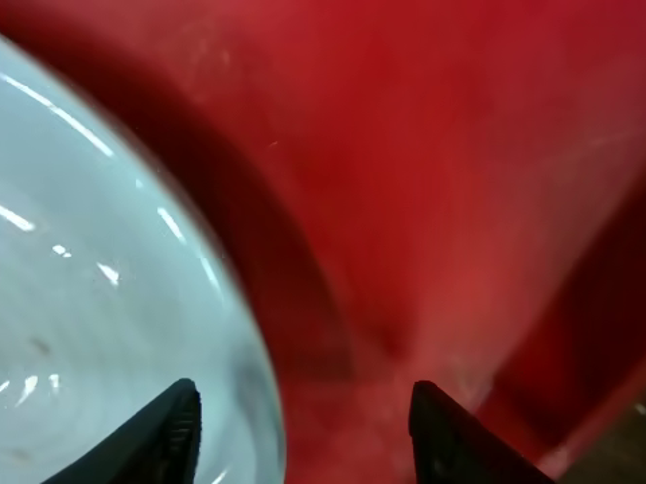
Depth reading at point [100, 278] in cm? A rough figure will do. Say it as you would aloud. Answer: Ten centimetres
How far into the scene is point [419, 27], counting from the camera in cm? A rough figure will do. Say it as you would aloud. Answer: Seven centimetres
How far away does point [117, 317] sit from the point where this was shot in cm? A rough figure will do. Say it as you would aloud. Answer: Ten centimetres
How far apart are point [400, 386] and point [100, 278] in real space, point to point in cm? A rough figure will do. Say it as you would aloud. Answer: Eight centimetres
